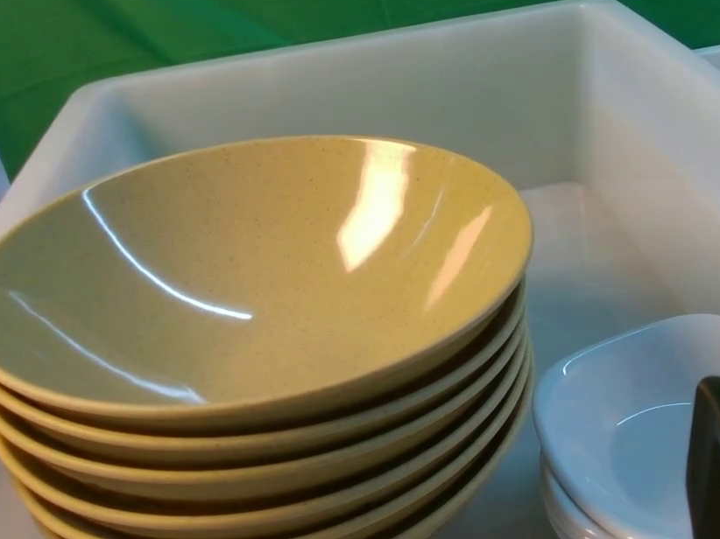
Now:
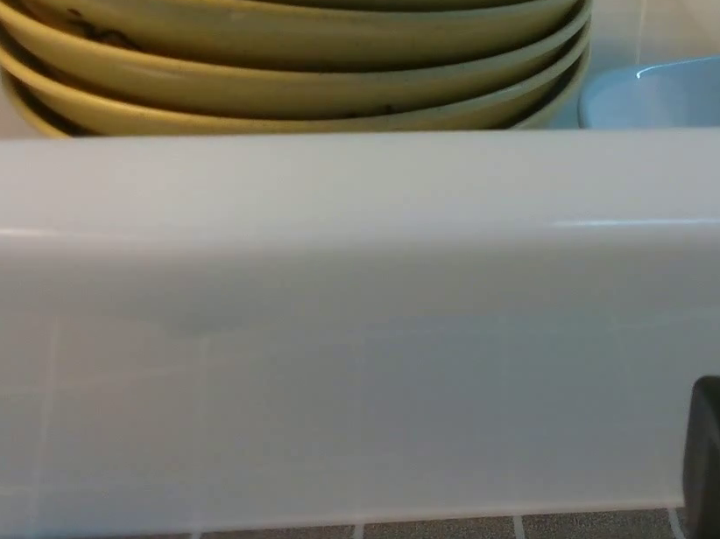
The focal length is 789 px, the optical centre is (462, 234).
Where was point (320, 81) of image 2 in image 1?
[304, 510]
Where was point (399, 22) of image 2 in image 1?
[363, 448]
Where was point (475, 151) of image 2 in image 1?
out of view
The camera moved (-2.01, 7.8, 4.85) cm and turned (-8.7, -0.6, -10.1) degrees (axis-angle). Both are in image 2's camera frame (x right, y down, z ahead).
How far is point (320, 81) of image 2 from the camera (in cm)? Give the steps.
Match in image 1: (304, 510)
Lens distortion: small
Without the rotation = (304, 510) rotated by (8.7, 0.6, 10.1) degrees = (284, 352)
Shift in y = 352 - 81 = 271 px
Pixels from centre = 352 - 234 = 118 px
Depth = (focal length · move down - pixels from centre · move ahead) / shift = (789 · 7.8 - 118 · 4.85) / 271 = (6154.2 - 572.3) / 271 = 5581.9 / 271 = 20.6 cm
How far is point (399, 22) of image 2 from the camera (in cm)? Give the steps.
Match in image 1: (363, 448)
Lens distortion: small
Without the rotation = (363, 448) rotated by (8.7, 0.6, 10.1) degrees = (349, 305)
Shift in y = 305 - 22 = 283 px
Pixels from centre = 305 - 234 = 71 px
Depth = (focal length · move down - pixels from centre · move ahead) / shift = (789 · 7.8 - 71 · 4.85) / 283 = (6154.2 - 344.35) / 283 = 5809.85 / 283 = 20.5 cm
